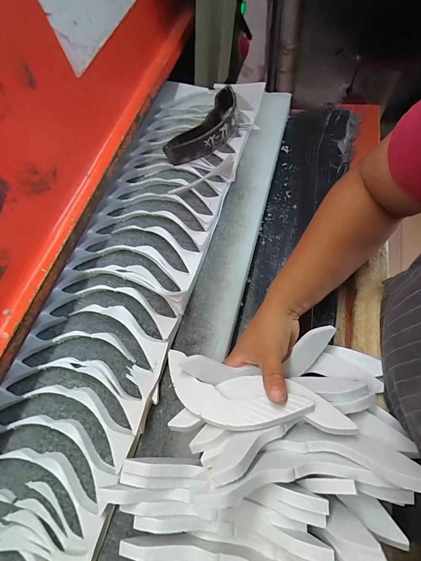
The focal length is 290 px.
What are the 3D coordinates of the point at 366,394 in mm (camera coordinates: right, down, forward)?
(166, 122, 307)

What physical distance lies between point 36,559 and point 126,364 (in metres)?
0.218

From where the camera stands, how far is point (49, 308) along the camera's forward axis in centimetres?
44.9

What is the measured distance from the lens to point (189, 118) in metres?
0.623

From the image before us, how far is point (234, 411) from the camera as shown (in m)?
0.305

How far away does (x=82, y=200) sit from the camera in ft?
1.424

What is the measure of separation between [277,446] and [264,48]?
1.770 m

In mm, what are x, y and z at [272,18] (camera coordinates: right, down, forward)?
(262, -1101, 1213)

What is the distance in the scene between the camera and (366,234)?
352 mm

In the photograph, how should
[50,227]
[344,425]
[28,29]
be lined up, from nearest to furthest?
[344,425], [28,29], [50,227]

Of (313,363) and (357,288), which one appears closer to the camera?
(313,363)

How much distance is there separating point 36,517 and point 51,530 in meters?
0.023

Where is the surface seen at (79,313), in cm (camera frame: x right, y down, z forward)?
(-20.2, 5.2, 44.6)

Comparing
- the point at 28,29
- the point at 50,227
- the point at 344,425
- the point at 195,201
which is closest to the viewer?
the point at 344,425

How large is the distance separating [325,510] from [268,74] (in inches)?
78.97

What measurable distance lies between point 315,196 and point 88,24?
43.4 centimetres

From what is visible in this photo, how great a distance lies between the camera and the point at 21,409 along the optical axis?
392 mm

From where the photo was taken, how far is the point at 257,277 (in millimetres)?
486

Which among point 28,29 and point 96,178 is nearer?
point 28,29

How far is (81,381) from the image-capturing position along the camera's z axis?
0.402m

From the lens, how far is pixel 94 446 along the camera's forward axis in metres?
0.364

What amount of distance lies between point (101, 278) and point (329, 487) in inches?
15.79
